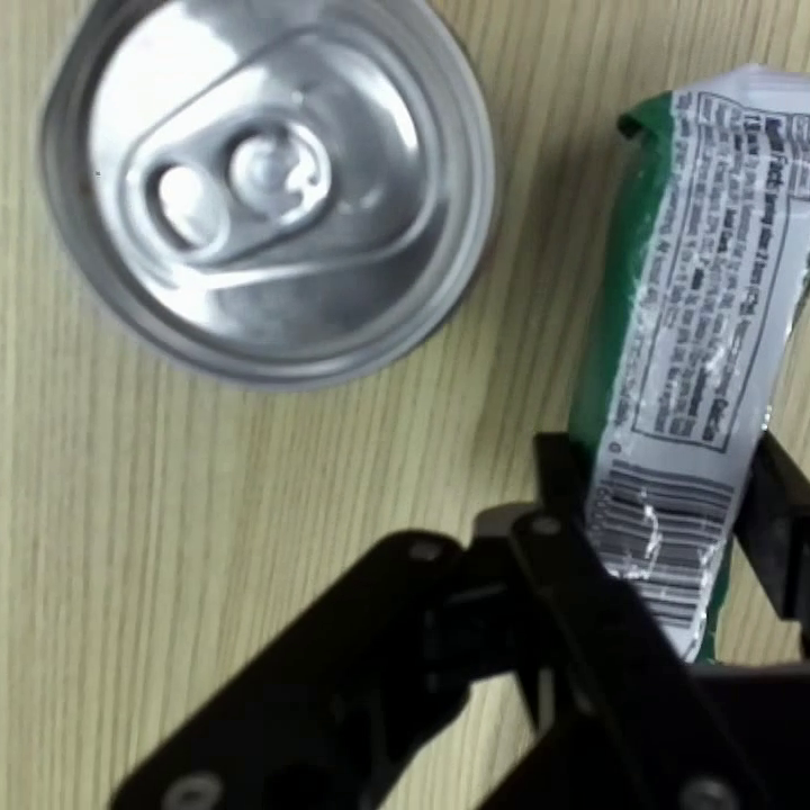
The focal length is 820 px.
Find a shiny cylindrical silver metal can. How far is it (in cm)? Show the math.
Position in the image: (273, 181)
Edges: (46, 194), (496, 194)
Apparent size = 496 - 46 = 450 px
Actual size ~ 5.4 cm
Depth = focal length * actual size / apparent size = 820 * 5.4 / 450 = 9.8 cm
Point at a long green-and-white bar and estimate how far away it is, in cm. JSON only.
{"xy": [721, 269], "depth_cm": 14.2}
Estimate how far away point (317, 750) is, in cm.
8.4
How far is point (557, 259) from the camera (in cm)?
20.7
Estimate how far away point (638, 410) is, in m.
0.149
